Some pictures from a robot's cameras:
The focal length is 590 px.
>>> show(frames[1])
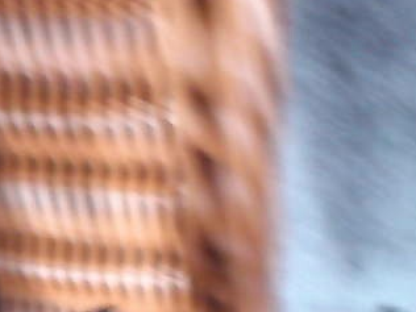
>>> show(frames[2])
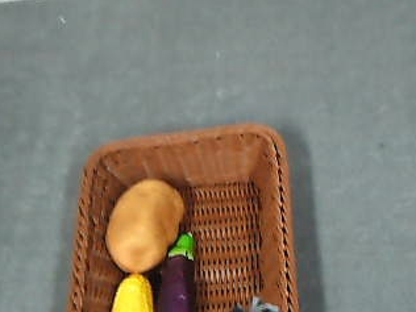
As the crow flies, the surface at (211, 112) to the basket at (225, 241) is 166 mm.
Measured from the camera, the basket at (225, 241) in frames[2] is 568 mm away.
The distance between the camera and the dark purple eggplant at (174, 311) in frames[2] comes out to 498 mm.
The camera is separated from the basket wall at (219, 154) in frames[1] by 140 mm.
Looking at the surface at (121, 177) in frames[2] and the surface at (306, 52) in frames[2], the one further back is the surface at (306, 52) in frames[2].
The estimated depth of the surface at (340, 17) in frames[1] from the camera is 131 mm.
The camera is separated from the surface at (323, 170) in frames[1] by 144 mm.
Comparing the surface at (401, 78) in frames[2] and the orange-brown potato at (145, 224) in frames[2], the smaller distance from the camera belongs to the orange-brown potato at (145, 224) in frames[2].
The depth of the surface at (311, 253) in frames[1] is 152 mm.
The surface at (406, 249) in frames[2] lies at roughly 540 mm from the camera.
